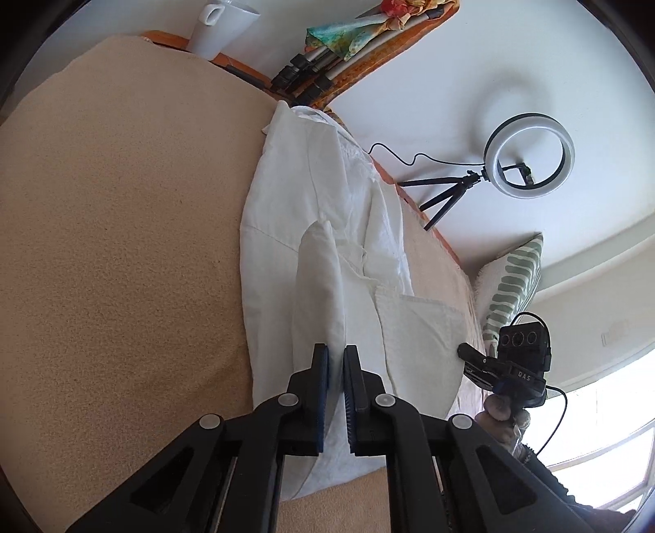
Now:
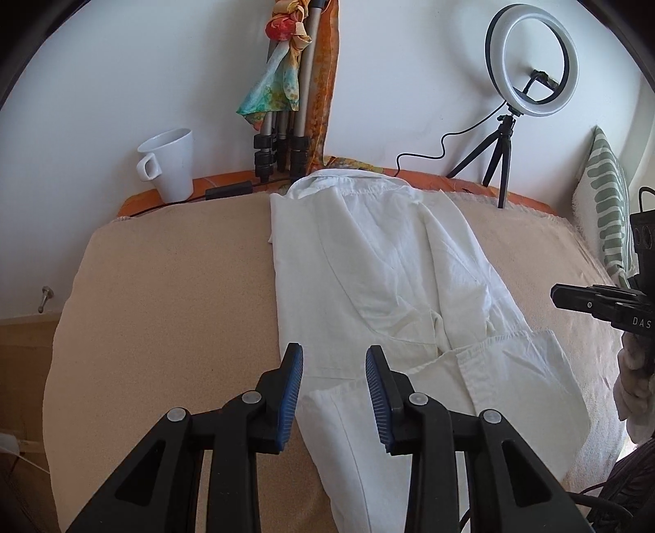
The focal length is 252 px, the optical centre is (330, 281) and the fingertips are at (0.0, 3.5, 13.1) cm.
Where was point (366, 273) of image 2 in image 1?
[336, 192]
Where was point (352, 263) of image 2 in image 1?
[328, 180]
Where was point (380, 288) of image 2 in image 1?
[340, 207]
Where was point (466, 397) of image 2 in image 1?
[377, 316]
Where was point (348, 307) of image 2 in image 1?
[313, 203]
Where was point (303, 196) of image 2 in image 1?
[305, 118]
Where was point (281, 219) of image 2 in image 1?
[283, 121]
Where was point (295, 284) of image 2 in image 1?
[278, 168]
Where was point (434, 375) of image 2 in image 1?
[359, 285]
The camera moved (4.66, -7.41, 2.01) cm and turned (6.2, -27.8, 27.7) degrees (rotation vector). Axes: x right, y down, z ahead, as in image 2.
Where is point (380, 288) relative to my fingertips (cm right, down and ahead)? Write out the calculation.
Same point in image 1: (340, 207)
Lens distortion: small
Without the rotation = (340, 207) rotated by (-6.2, 27.8, -27.7) degrees = (433, 202)
Parallax in y = 202 - 288 = -86 px
Pixels from centre = 202 - 281 = -79 px
Depth = (focal length × move down - pixels from centre × move ahead) / parallax = (252 × (-7.41) - (-79) × 2.01) / (-86) = (-1867.32 - (-158.79)) / (-86) = -1708.53 / (-86) = 19.9 cm
Right of the camera = (x - centre x) × depth / focal length = (380 - 330) × 19.9 / 252 = 3.9 cm
Down from the camera = (y - centre y) × depth / focal length = (288 - 281) × 19.9 / 252 = 0.6 cm
Offset = (right, down, depth) - fingertips = (3.9, 0.6, 19.9) - (0.0, 3.5, 13.1) = (3.9, -2.9, 6.8) cm
Between the fingers? no
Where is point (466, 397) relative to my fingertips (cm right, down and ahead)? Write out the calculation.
Same point in image 1: (377, 316)
Lens distortion: too large to triangulate
Estimated depth ≈ 15.1 cm
Right of the camera ≈ 10.0 cm
Down from the camera ≈ 8.5 cm
Offset = (right, down, depth) - fingertips = (10.0, 8.5, 15.1) - (0.0, 3.5, 13.1) = (10.0, 5.0, 2.0) cm
Between the fingers? no
